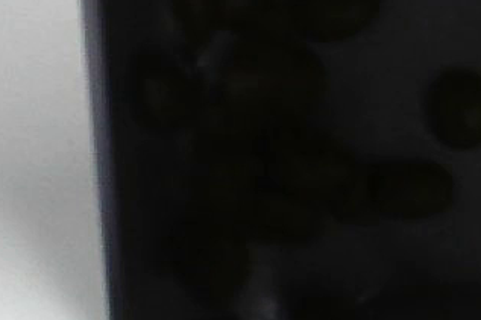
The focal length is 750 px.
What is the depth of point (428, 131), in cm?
12.4
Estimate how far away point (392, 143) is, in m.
0.125
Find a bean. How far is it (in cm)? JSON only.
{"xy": [462, 96], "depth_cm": 12.0}
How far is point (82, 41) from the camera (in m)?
0.112
